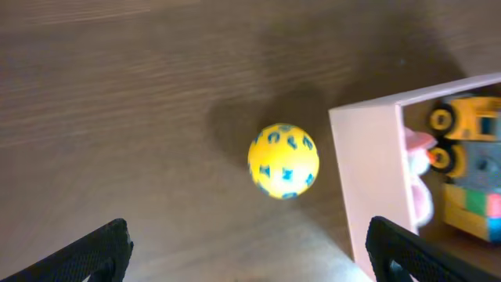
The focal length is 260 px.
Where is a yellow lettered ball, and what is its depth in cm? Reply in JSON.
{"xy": [284, 161], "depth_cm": 20.6}
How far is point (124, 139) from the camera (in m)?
0.248
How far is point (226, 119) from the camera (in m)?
0.262
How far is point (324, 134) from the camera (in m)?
0.279
